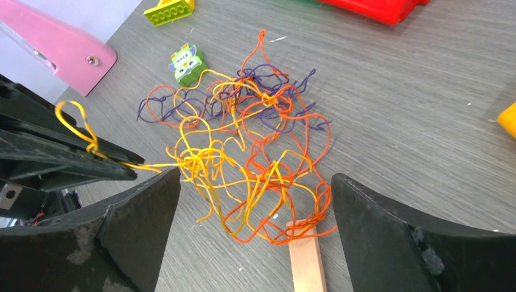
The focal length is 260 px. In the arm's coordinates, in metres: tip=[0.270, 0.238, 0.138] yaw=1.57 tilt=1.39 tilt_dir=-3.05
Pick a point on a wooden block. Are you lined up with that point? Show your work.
Wooden block: at (305, 252)
Spot straight below the gripper: (307, 218)
Gap right in the picture ~ -0.003 m
Gap up in the picture ~ -0.030 m
Picture right, in the arm's axes = (cos(yaw), sin(yaw)) = (cos(1.57), sin(1.57)) = (0.001, 1.000)
Picture up, in the arm's axes = (-sin(yaw), cos(yaw)) = (-1.000, 0.001)
Move = gap right * picture right + gap up * picture up = -0.003 * (0.001, 1.000) + (-0.030) * (-1.000, 0.001) = (0.030, -0.003) m
Goal = tip + move = (0.270, 0.238) + (0.030, -0.003) = (0.300, 0.235) m
Length of the move = sqrt(0.030**2 + (-0.003)**2) = 0.030 m
Lined up (within 0.02 m)? 0.030 >= 0.02, so no
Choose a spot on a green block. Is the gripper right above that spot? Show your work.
Green block: at (187, 66)
Spot straight below the gripper: (307, 218)
Gap right in the picture ~ -0.162 m
Gap up in the picture ~ 0.237 m
Picture right, in the arm's axes = (cos(yaw), sin(yaw)) = (cos(1.57), sin(1.57)) = (0.001, 1.000)
Picture up, in the arm's axes = (-sin(yaw), cos(yaw)) = (-1.000, 0.001)
Move = gap right * picture right + gap up * picture up = -0.162 * (0.001, 1.000) + 0.237 * (-1.000, 0.001) = (-0.237, -0.162) m
Goal = tip + move = (0.270, 0.238) + (-0.237, -0.162) = (0.033, 0.076) m
Length of the move = sqrt((-0.237)**2 + (-0.162)**2) = 0.287 m
Lined up (within 0.02 m)? 0.287 >= 0.02, so no
